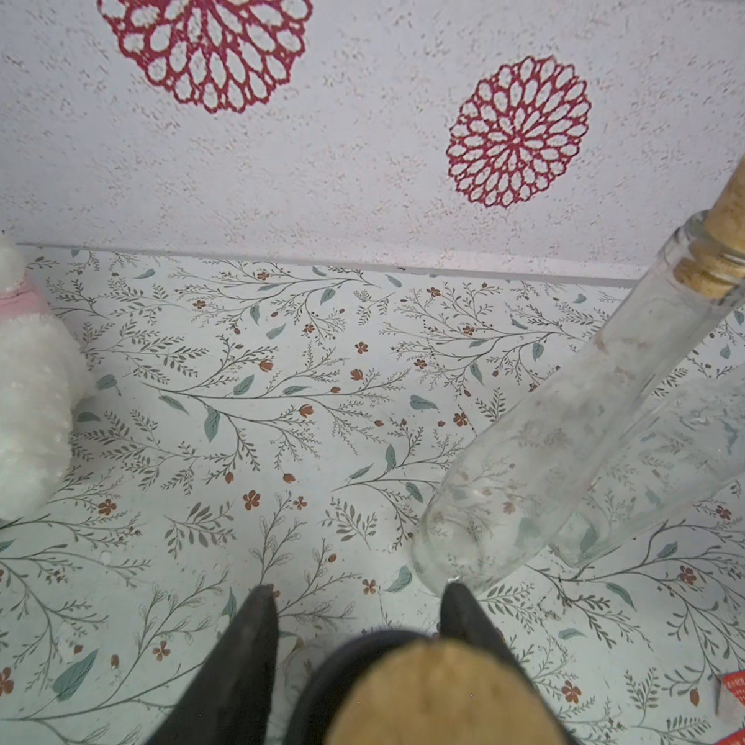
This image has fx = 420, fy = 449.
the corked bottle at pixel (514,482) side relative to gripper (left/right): right
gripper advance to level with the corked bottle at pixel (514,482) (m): 0.12
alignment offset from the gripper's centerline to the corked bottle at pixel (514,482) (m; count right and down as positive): 0.08, 0.07
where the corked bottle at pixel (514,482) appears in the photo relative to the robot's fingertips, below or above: above
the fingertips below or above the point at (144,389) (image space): below
